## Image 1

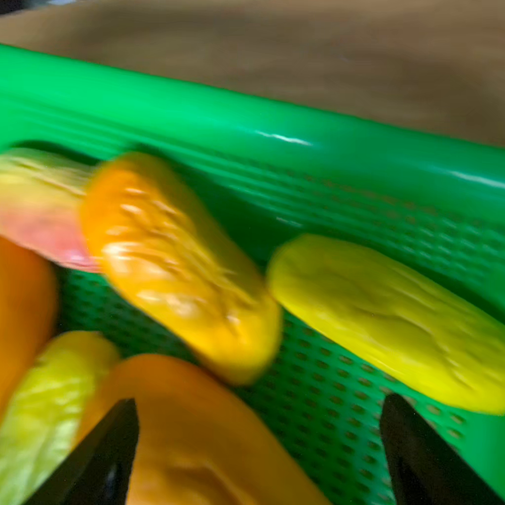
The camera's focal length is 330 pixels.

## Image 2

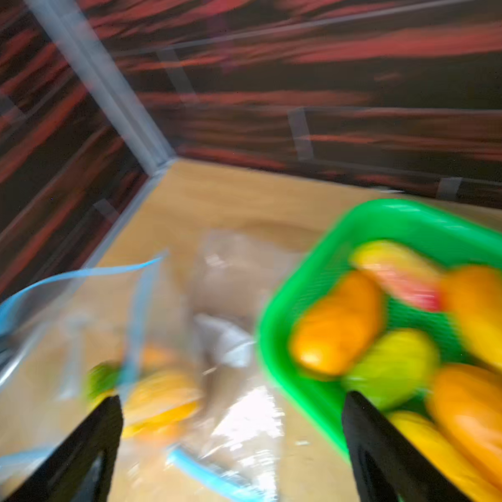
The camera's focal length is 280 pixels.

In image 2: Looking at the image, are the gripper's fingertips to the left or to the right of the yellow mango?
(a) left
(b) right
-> (a)
